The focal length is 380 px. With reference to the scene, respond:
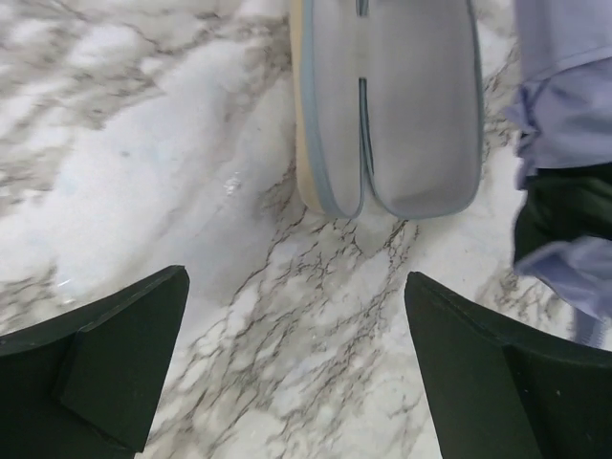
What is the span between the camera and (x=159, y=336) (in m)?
0.12

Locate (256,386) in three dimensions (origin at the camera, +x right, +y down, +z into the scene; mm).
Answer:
(-34, 102, 248)

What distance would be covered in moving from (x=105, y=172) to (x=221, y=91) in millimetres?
90

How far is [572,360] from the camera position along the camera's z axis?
6.0 centimetres

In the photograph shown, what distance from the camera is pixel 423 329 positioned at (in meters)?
0.12

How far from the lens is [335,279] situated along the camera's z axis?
0.27 metres

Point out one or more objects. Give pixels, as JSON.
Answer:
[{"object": "discarded sleeve", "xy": [585, 115]}]

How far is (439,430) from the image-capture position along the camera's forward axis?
4.30 inches

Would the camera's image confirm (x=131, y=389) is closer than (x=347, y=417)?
Yes

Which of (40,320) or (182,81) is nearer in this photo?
(40,320)

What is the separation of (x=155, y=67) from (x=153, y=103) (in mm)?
24

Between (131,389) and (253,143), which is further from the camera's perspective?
(253,143)

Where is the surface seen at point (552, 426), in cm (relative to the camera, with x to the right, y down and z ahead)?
(4.0, 3.2, 6.1)

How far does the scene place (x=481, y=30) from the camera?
1.080 ft

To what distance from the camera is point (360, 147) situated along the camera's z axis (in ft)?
0.93

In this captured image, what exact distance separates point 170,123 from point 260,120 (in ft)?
0.19

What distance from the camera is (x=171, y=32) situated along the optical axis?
0.787 ft

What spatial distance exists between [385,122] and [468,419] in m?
0.24
